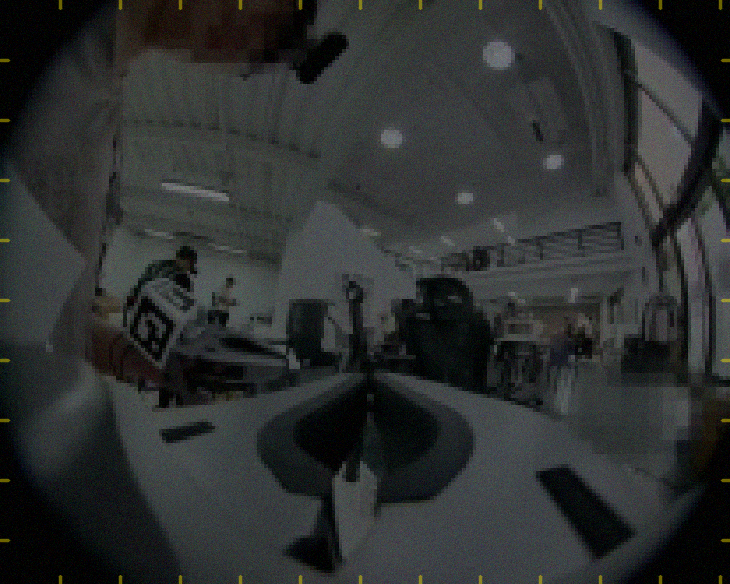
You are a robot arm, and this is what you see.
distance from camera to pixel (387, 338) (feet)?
The distance between the lens and pixel (387, 338) is 7.1 feet.
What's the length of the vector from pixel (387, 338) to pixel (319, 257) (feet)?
Straight-line distance, pixel (387, 338) to pixel (319, 257): 7.2 feet.
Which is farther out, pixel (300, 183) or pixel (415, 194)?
Of pixel (300, 183) and pixel (415, 194), the one with the larger depth is pixel (415, 194).
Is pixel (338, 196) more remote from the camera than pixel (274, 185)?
Yes.
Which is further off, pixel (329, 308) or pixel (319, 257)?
Looking at pixel (329, 308) and pixel (319, 257), the one further back is pixel (319, 257).
